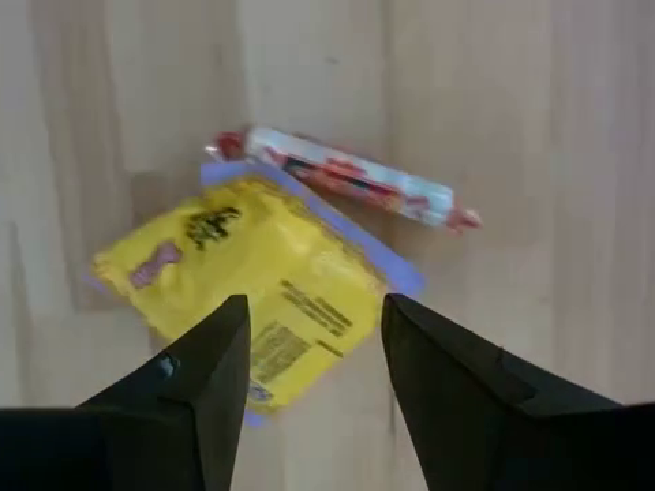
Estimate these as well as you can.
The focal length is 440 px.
Q: Can you tell how far the yellow square packet at pixel column 246, row 284 is from the camera? In m, please. No need to be exact.
A: 0.13
Q: In this picture, how far from the camera is the spot at pixel column 15, row 195? In m, please. No need to be exact.
A: 0.14
Q: Depth estimate for the thin pinkish-red stick at pixel column 350, row 177, please. In m, please. No need to be exact.
A: 0.13
Q: How far is the spot at pixel column 227, row 117 from me, looking through this camera? In m, please. No need to be exact.
A: 0.14
